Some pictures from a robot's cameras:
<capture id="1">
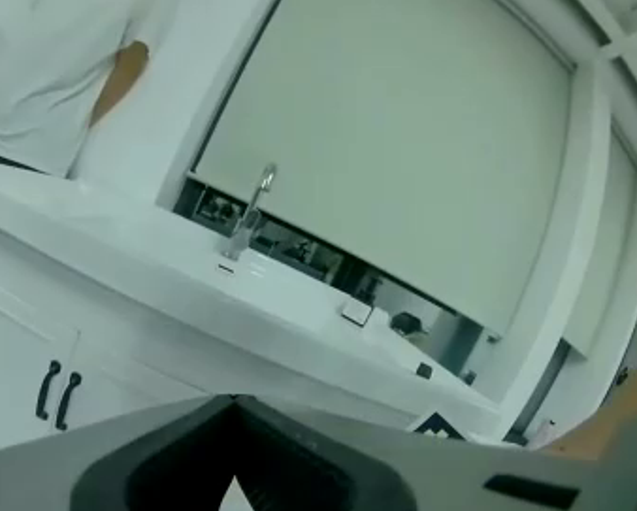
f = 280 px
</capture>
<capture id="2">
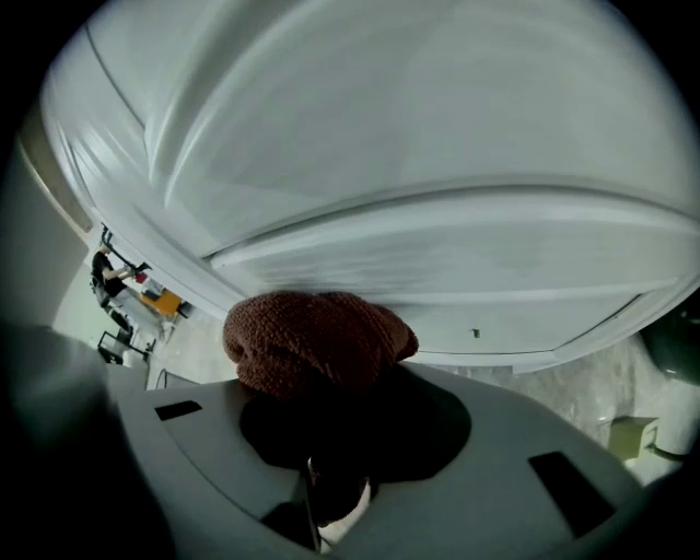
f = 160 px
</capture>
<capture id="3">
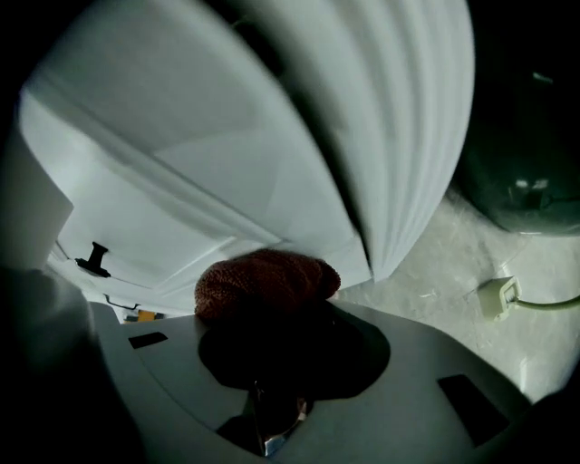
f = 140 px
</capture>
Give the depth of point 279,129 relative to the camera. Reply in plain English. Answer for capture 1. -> Looks like 937 mm.
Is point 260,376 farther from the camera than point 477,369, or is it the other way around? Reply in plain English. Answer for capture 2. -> That's point 477,369.
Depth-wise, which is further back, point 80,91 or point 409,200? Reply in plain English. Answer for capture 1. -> Point 409,200, it's more distant.
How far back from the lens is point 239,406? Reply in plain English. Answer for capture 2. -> It's about 49 mm away.
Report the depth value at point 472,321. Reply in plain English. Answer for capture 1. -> Point 472,321 sits about 1240 mm away.
